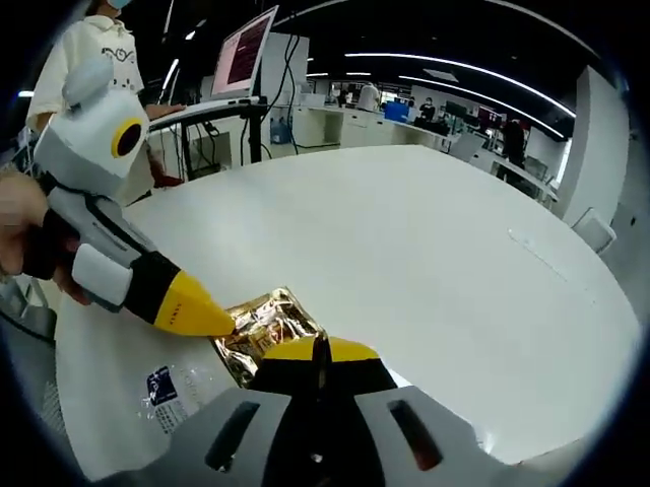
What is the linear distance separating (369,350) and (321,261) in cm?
10.6

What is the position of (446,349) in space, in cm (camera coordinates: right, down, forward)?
(8.7, 7.5, 12.0)

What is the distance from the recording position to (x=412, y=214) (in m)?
0.272

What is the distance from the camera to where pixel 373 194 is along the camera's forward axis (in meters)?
0.311

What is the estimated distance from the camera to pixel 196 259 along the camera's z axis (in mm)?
174

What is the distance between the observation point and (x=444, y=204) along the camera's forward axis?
1.033ft

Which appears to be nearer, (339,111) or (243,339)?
(243,339)

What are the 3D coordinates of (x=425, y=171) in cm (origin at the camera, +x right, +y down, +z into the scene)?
(24.9, -17.5, 45.9)

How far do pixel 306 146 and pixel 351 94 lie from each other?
2065 millimetres

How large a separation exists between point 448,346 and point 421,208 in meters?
0.219

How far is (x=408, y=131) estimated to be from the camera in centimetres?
220.5

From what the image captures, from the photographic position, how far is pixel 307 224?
232 millimetres

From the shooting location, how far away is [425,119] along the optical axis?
6.584 feet

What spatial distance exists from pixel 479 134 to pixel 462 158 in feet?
8.555

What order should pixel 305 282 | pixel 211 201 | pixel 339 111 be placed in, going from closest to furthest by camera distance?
1. pixel 305 282
2. pixel 211 201
3. pixel 339 111

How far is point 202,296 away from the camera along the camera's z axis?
100 millimetres

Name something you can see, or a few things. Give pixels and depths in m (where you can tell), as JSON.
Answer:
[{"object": "monitor", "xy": [244, 49]}, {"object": "person", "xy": [96, 50]}, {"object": "blue square", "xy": [165, 388], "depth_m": 0.080}, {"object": "table", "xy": [427, 253], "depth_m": 0.206}, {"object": "gold sachet", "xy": [262, 323], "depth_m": 0.132}]

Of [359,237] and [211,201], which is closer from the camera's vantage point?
[359,237]
